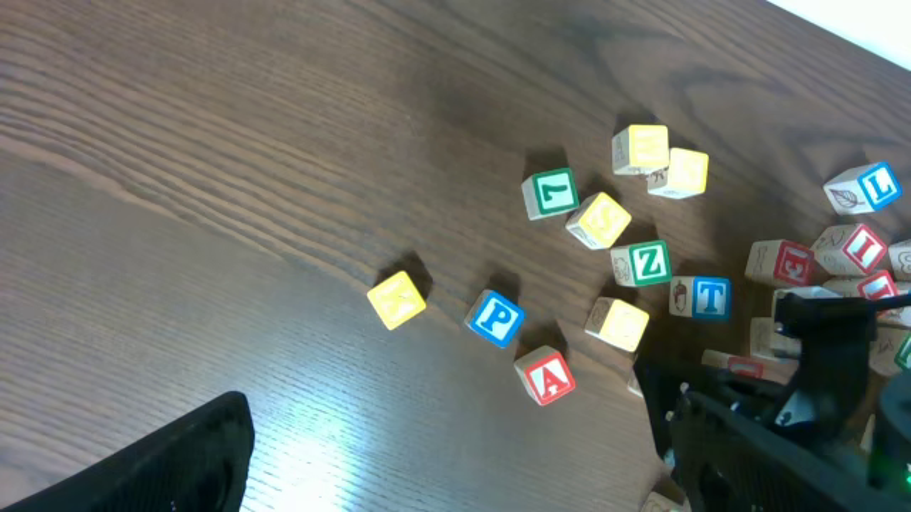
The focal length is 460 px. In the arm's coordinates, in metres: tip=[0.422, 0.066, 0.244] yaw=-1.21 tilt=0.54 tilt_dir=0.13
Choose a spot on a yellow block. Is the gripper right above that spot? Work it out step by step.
Yellow block: pixel (396, 299)
Going straight down, the gripper lands at: (412, 323)
Offset right in the picture ≈ -0.012 m
Offset up in the picture ≈ 0.019 m
Picture right, in the arm's axes = (cos(yaw), sin(yaw)) = (cos(-1.21), sin(-1.21)) = (0.353, -0.936)
Picture up, in the arm's axes = (-sin(yaw), cos(yaw)) = (0.936, 0.353)
Move = offset right × picture right + offset up × picture up = -0.012 × (0.353, -0.936) + 0.019 × (0.936, 0.353) = (0.014, 0.018) m
New position = tip + move = (0.422, 0.066) + (0.014, 0.018) = (0.436, 0.084) m
Length of the move = √(0.014² + 0.018²) = 0.023 m
Lined up (within 0.02 m)? 0.023 ≥ 0.02, so no
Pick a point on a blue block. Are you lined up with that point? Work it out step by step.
Blue block: pixel (498, 319)
Going straight down, the gripper lands at: (412, 323)
Offset right in the picture ≈ 0.058 m
Offset up in the picture ≈ 0.005 m
Picture right, in the arm's axes = (cos(yaw), sin(yaw)) = (cos(-1.21), sin(-1.21)) = (0.353, -0.936)
Picture up, in the arm's axes = (-sin(yaw), cos(yaw)) = (0.936, 0.353)
Move = offset right × picture right + offset up × picture up = 0.058 × (0.353, -0.936) + 0.005 × (0.936, 0.353) = (0.025, -0.053) m
New position = tip + move = (0.422, 0.066) + (0.025, -0.053) = (0.447, 0.013) m
Length of the move = √(0.025² + (-0.053)²) = 0.059 m
Lined up (within 0.02 m)? 0.059 ≥ 0.02, so no
